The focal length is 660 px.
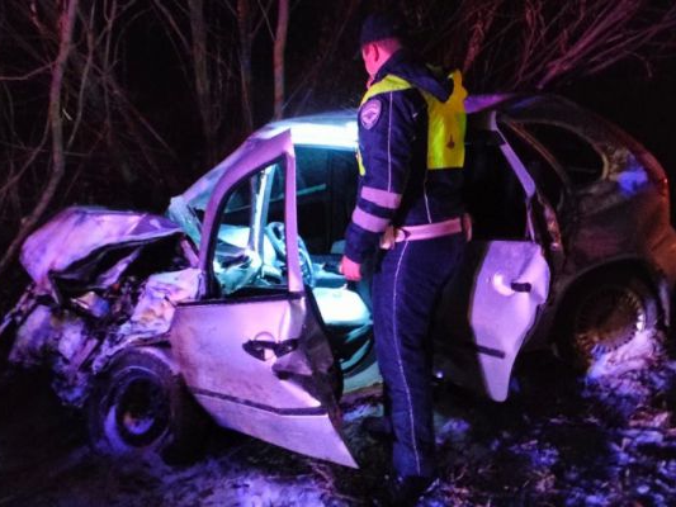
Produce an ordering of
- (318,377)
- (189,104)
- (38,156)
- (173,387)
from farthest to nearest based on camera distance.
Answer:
(189,104) → (38,156) → (173,387) → (318,377)

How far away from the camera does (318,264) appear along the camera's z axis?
14.6 ft

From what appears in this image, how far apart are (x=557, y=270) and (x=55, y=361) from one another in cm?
278

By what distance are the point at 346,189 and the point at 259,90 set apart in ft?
13.2

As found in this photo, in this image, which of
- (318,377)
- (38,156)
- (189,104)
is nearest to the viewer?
(318,377)

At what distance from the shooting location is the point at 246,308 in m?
2.81

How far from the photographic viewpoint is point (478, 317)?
3.12 meters

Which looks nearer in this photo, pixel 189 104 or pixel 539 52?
pixel 539 52

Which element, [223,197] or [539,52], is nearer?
[223,197]

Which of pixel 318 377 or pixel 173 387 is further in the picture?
pixel 173 387

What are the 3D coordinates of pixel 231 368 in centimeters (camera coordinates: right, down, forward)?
(-47, 51, 293)

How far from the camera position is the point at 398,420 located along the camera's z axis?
2.88m

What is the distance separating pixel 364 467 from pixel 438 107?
1753mm

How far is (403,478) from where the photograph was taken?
2.91 metres

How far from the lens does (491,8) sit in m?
6.51

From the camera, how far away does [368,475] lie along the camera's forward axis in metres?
3.17

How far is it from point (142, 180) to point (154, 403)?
3.35 m

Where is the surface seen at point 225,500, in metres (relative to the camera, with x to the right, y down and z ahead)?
(-0.53, 1.15, 3.10)

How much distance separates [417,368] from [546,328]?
3.32 feet

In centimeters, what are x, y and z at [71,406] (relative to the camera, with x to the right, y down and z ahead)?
(-148, 85, 371)

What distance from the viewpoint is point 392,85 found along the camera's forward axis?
101 inches

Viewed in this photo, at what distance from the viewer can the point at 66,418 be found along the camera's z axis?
389 cm

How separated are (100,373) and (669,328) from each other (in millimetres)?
3429
